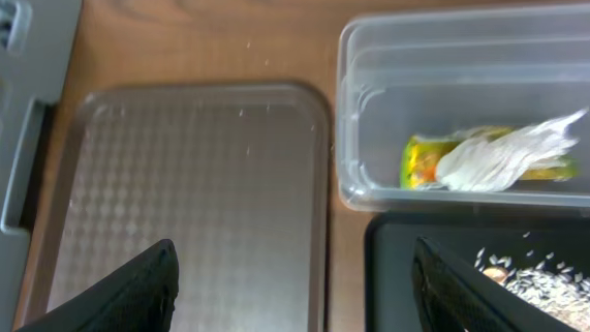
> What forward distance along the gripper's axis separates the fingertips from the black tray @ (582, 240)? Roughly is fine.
Approximately 0.15 m.
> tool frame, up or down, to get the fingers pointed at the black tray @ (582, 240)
Down.
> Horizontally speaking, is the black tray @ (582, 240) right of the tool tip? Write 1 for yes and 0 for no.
1
